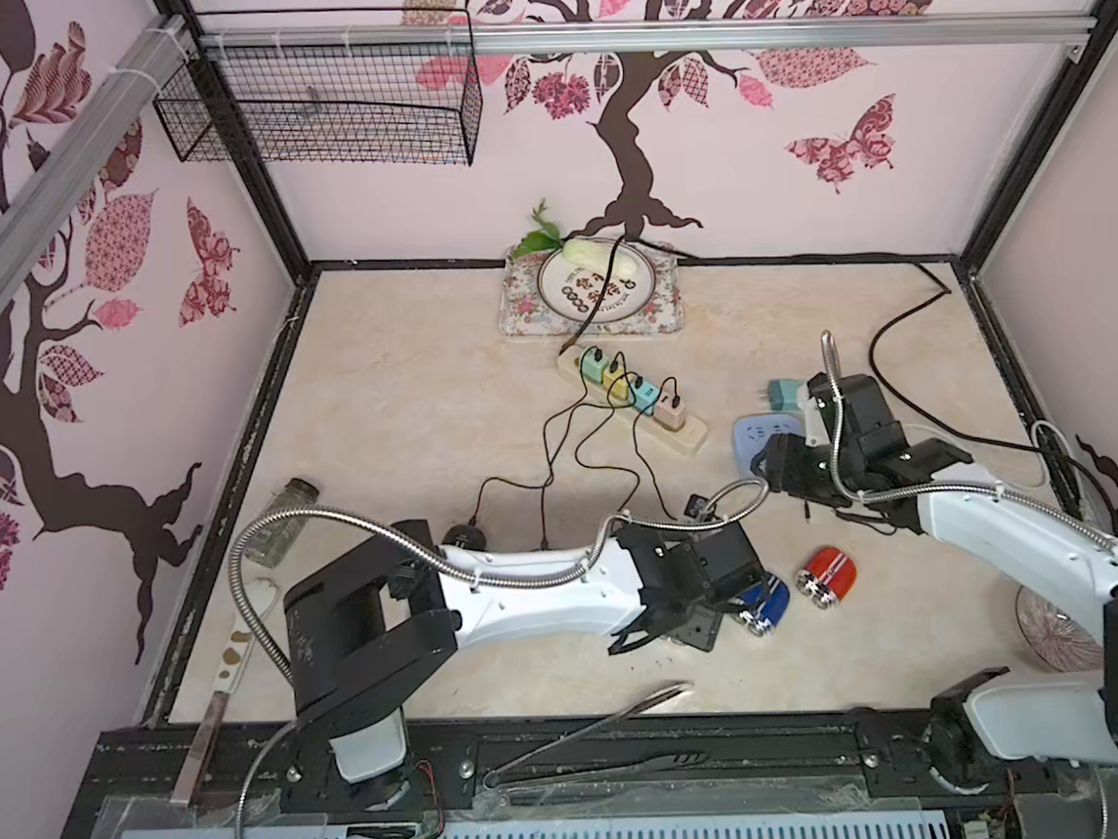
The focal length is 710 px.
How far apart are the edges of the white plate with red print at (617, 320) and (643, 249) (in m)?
0.14
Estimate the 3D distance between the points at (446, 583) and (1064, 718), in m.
0.48
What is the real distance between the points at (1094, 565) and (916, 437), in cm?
54.1
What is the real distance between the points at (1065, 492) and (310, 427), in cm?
108.8
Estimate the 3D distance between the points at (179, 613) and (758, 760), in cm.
73.3
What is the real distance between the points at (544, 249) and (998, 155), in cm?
76.0
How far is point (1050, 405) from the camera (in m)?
1.10
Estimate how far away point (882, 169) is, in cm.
115.9
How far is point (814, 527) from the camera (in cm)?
93.1
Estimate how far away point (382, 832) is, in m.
0.73
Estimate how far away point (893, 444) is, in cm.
69.5
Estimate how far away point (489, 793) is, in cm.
72.5
